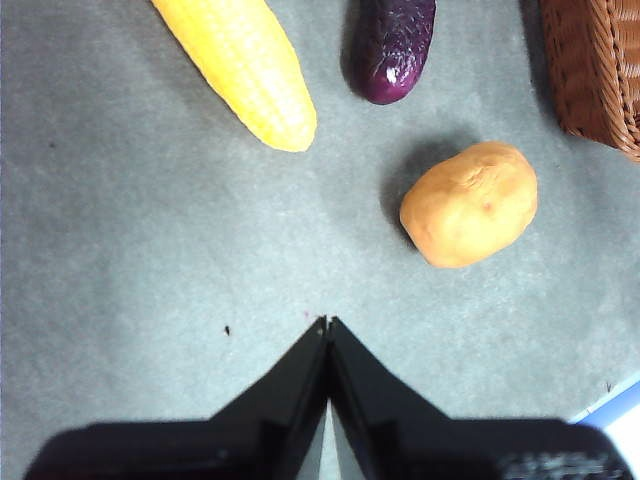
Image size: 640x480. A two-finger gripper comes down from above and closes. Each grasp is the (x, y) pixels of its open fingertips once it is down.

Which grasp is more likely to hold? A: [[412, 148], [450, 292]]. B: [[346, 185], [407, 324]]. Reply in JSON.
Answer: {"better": "A", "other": "misses"}

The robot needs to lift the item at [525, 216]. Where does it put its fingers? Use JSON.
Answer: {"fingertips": [[436, 142], [483, 265]]}

